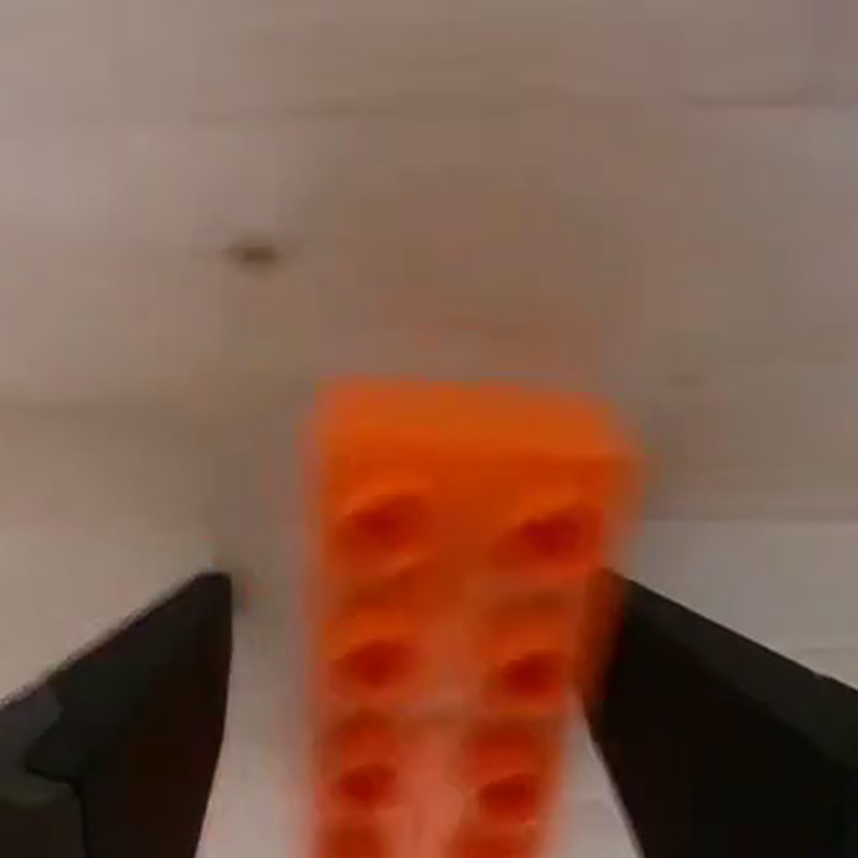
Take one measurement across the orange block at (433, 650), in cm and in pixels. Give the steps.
Actual size ≈ 2.9 cm
Endpoints: (312, 641), (589, 662)
Apparent size = sqrt((589 - 312)^2 + (662 - 641)^2) = 278 px
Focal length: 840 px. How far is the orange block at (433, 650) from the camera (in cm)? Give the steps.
Distance = focal length * actual size / apparent size = 840 * 2.9 / 278 = 8.8 cm
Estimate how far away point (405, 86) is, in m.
0.084
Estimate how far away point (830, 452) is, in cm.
9.8
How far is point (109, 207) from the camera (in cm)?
9.1
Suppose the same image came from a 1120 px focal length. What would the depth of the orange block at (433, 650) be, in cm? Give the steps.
Distance = focal length * actual size / apparent size = 1120 * 2.9 / 278 = 11.7 cm
